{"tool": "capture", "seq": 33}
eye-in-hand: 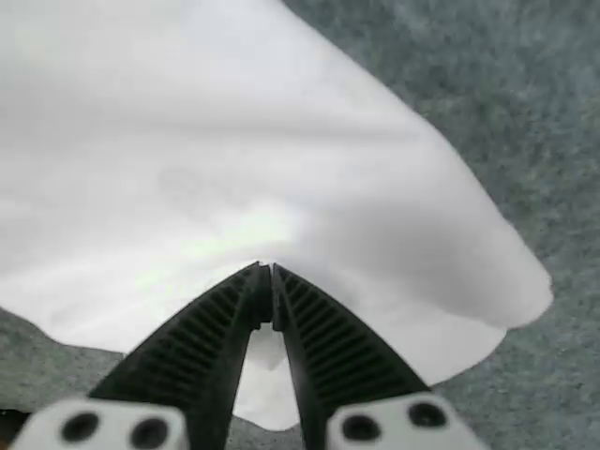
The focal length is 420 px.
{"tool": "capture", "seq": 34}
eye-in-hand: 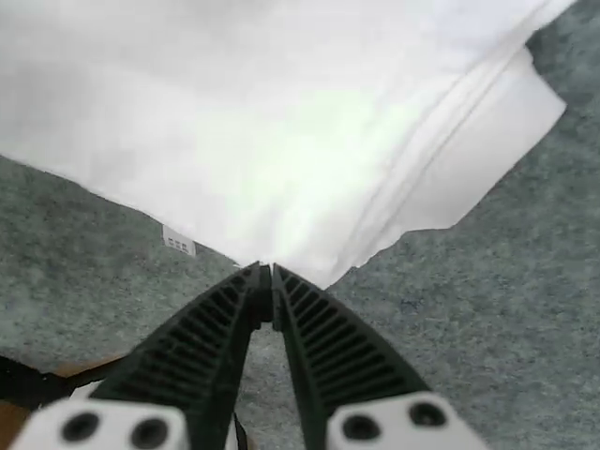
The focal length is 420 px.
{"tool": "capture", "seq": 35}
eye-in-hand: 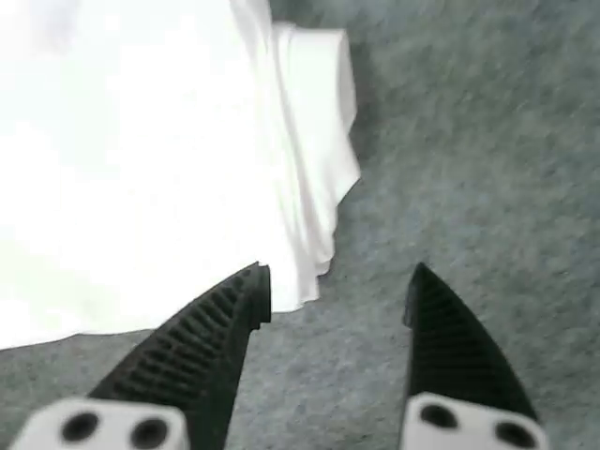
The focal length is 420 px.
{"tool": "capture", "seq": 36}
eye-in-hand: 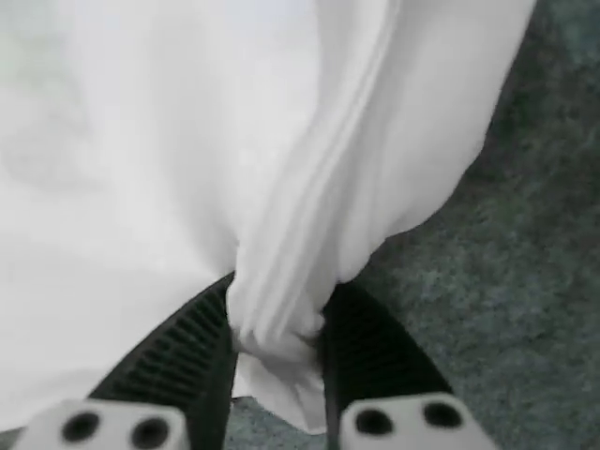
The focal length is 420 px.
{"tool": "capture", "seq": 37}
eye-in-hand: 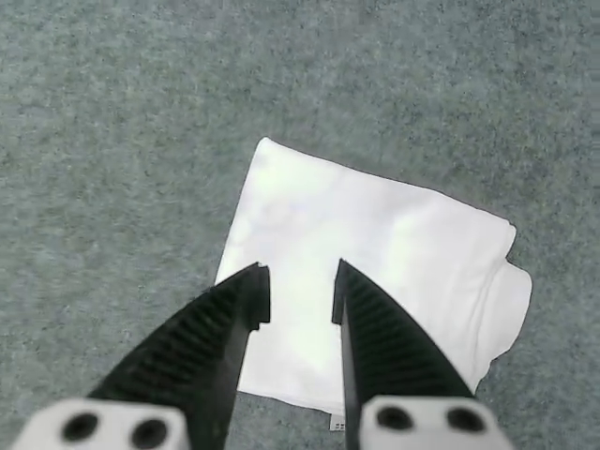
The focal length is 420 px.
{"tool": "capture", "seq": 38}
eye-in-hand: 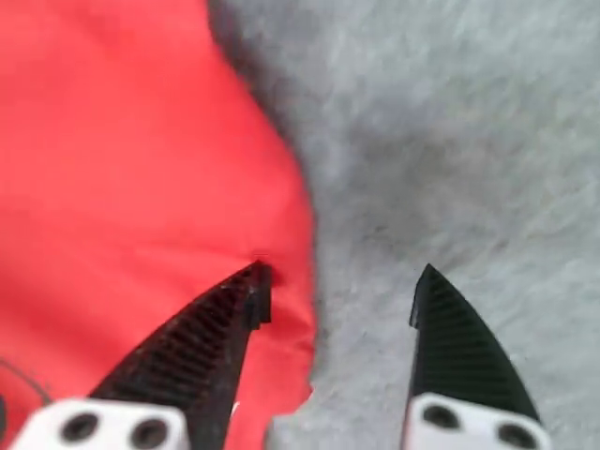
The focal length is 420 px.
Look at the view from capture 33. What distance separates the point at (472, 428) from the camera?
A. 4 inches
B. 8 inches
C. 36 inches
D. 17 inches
B.
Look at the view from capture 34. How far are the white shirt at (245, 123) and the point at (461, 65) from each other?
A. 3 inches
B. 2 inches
A.
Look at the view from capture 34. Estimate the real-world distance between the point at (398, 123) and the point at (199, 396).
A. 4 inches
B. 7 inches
A.
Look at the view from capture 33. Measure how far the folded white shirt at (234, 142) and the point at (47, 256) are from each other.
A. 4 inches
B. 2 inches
A.
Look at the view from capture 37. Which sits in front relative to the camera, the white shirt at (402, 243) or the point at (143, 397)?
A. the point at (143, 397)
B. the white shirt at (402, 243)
A.
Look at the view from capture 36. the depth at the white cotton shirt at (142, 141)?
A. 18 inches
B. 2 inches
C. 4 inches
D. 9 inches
C.
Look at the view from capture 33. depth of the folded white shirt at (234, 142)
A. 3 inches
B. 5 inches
B.
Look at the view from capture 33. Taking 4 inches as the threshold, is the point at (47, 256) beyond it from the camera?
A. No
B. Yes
B.
